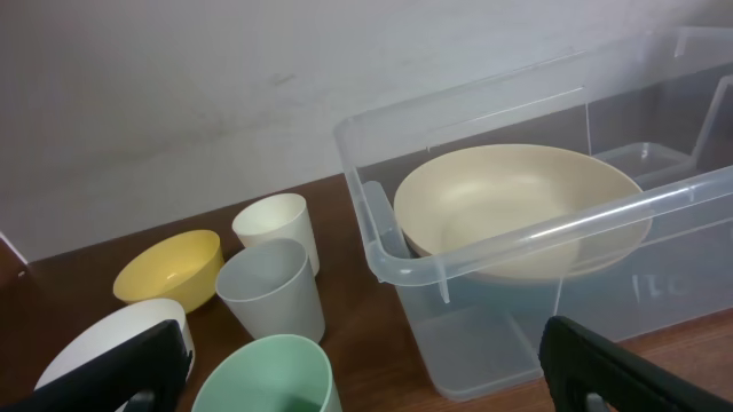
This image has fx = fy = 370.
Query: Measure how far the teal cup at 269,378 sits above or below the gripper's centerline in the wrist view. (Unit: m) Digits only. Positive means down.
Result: +0.127
